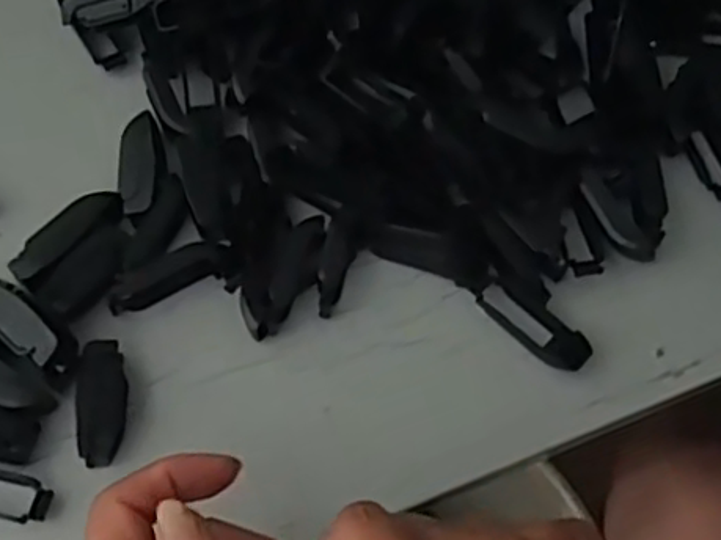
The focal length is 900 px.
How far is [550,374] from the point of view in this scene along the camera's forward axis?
1.226 ft

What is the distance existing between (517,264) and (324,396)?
10.0cm

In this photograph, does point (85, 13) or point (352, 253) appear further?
point (85, 13)

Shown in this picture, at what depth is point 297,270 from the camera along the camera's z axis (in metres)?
0.382

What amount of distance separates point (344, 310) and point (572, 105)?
0.445ft

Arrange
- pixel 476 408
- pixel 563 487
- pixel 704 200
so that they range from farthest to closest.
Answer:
pixel 563 487 > pixel 704 200 > pixel 476 408

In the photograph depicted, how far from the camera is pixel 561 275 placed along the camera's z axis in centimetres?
39.0

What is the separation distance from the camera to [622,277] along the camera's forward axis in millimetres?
395

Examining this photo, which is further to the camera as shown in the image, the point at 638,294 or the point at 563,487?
the point at 563,487

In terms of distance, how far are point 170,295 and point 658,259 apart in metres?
0.215

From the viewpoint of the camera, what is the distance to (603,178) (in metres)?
0.409

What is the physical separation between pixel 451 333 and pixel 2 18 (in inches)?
11.27

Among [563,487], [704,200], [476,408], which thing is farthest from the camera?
[563,487]

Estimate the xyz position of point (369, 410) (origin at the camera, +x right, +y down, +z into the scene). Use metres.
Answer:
(0.004, 0.058, 0.370)

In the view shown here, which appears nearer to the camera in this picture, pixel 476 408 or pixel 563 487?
pixel 476 408

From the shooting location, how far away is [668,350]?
383 millimetres

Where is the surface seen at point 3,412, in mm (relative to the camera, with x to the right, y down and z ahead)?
(-139, 56, 347)

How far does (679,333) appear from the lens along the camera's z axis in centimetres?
38.5

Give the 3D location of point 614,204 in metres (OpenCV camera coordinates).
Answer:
(0.114, -0.029, 0.406)

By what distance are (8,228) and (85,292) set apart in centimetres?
5.7

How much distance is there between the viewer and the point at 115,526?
268 millimetres

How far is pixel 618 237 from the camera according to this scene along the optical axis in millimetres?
395

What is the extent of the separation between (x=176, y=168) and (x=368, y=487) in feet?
0.539
